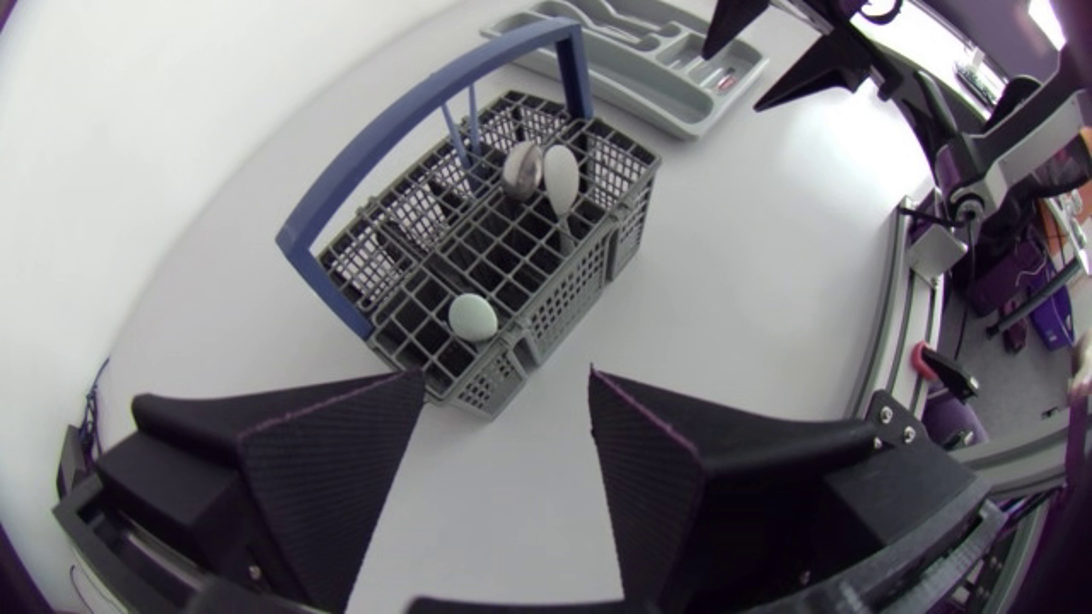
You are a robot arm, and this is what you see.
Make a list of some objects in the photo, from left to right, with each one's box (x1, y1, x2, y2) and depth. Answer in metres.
gray cutlery basket: [278, 19, 660, 418], 0.240 m
gray cutlery tray: [481, 0, 768, 140], 0.426 m
white spoon: [543, 145, 580, 256], 0.212 m

